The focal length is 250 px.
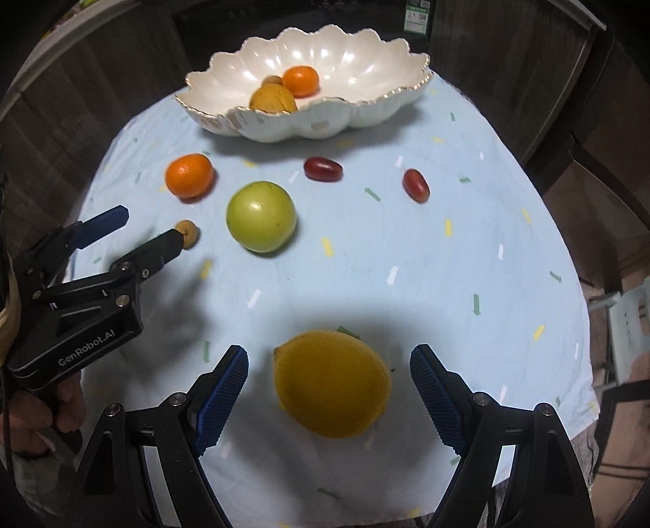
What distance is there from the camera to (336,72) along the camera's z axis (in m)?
0.262

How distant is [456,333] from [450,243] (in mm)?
68

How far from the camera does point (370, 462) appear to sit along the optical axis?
0.125 meters

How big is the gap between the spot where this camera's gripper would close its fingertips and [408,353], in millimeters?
55

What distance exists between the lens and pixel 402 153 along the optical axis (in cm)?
20.7

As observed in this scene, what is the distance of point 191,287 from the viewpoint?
0.174 meters

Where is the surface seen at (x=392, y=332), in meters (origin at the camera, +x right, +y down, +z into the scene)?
(0.041, 0.033, 0.155)

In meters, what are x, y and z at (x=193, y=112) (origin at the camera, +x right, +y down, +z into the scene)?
(-0.115, -0.143, 0.156)

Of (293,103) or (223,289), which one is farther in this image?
(293,103)

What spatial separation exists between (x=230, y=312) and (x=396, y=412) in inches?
5.05

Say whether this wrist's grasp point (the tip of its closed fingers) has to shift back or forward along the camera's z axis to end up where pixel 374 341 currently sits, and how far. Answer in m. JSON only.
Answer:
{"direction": "forward", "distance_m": 0.025}

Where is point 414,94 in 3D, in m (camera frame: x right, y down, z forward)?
(0.081, -0.174, 0.178)

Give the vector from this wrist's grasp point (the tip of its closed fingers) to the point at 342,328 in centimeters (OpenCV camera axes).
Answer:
(0.8, -0.6, 2.9)

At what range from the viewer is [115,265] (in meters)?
0.095

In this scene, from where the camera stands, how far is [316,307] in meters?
0.164

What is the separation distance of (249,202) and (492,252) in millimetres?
183

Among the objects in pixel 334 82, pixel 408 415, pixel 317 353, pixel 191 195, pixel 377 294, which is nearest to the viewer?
pixel 317 353

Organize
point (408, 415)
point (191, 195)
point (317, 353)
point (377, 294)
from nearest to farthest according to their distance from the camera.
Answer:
1. point (317, 353)
2. point (408, 415)
3. point (377, 294)
4. point (191, 195)

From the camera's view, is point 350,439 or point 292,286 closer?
point 350,439

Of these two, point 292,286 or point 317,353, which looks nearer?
point 317,353

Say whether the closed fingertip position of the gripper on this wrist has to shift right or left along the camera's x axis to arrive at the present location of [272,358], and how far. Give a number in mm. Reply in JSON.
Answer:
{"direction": "left", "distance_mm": 37}

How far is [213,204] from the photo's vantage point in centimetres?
20.0

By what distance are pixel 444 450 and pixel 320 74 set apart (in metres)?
0.432

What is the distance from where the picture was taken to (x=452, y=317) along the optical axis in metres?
0.155

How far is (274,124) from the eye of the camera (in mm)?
163

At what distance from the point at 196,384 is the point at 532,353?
0.214m

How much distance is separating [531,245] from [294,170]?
0.735ft
